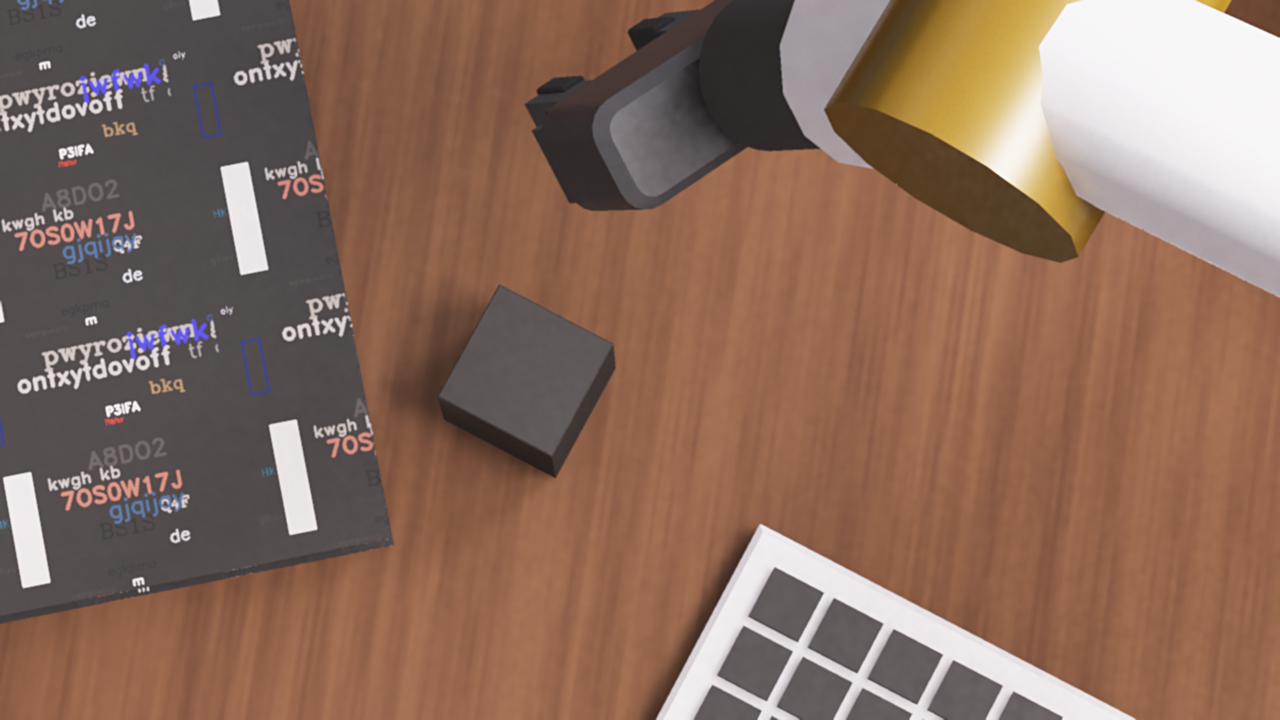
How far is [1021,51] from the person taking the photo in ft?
3.56

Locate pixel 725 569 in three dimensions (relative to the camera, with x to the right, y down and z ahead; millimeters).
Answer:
(25, 60, 1391)

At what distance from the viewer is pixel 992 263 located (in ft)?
4.62

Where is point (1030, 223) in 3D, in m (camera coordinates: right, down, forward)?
(0.089, -0.031, 1.105)

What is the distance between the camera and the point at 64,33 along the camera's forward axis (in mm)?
1410

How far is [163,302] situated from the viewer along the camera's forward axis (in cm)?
139.5

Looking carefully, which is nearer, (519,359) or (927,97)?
(927,97)

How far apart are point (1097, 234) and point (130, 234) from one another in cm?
28.0

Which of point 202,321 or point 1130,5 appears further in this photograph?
point 202,321

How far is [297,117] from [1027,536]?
24.3 centimetres

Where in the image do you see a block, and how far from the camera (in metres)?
[527,381], 1.365 metres

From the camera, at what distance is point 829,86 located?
114.8 centimetres

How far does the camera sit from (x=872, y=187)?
1.41m

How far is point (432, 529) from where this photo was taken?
4.575 feet

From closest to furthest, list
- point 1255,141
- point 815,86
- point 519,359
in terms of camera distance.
point 1255,141
point 815,86
point 519,359

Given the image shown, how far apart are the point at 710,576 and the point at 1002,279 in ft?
0.40

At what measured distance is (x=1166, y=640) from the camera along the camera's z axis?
1.39 m

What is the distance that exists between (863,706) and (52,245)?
0.882ft
